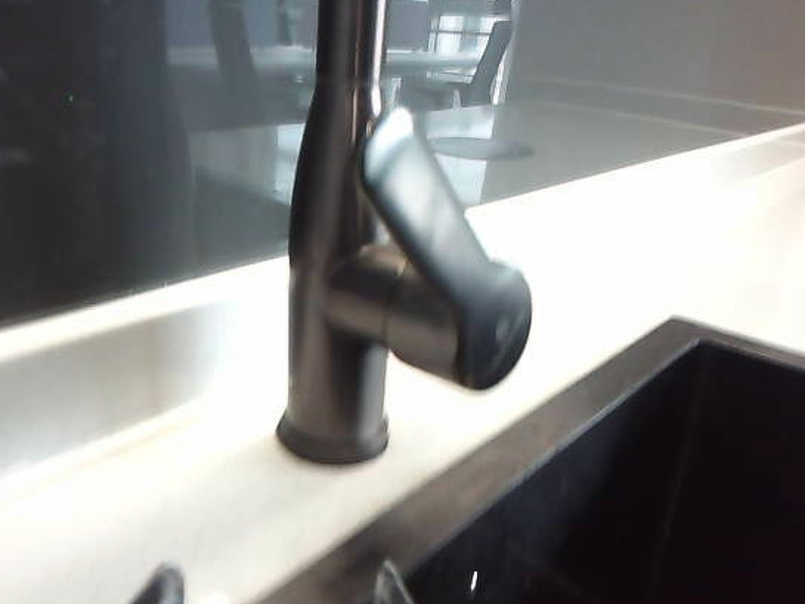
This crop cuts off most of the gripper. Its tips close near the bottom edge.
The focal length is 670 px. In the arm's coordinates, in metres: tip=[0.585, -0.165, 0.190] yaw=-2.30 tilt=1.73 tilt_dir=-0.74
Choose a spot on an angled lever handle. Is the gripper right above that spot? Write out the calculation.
Angled lever handle: at (451, 272)
Spot straight below the gripper: below the image
Gap right in the image ≈ 0.038 m
Gap up in the image ≈ 0.103 m
Image right, in the arm's axes = (cos(yaw), sin(yaw)) = (cos(-2.30), sin(-2.30)) = (-0.666, -0.746)
Image up, in the arm's axes = (-sin(yaw), cos(yaw)) = (0.746, -0.666)
Move = gap right · image right + gap up · image up = 0.038 · (-0.666, -0.746) + 0.103 · (0.746, -0.666) = (0.052, -0.097) m
Target = tip + move = (0.585, -0.165) + (0.052, -0.097) = (0.637, -0.262) m
Length of the move = √(0.052² + (-0.097)²) = 0.110 m
Lined up (within 0.02 m)? 0.110 ≥ 0.02, so no
